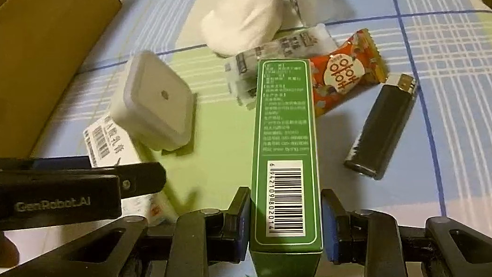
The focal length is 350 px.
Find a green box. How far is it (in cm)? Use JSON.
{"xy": [287, 221], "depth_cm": 11.4}
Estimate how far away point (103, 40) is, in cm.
39.7
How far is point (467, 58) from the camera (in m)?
0.244
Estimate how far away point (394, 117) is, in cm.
21.9
